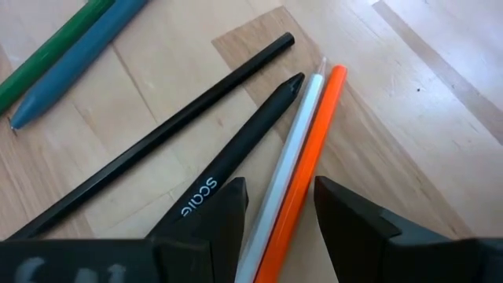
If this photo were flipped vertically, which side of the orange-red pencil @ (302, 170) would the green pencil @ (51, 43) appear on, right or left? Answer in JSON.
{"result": "left"}

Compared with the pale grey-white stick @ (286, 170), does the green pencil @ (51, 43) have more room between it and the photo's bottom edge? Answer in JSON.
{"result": "yes"}

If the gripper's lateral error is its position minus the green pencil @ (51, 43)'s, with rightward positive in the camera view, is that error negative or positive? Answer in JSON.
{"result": "positive"}

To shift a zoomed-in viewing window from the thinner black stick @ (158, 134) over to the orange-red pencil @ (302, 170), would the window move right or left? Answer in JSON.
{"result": "right"}

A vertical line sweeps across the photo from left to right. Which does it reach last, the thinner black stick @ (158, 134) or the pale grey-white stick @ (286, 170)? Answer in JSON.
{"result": "the pale grey-white stick"}

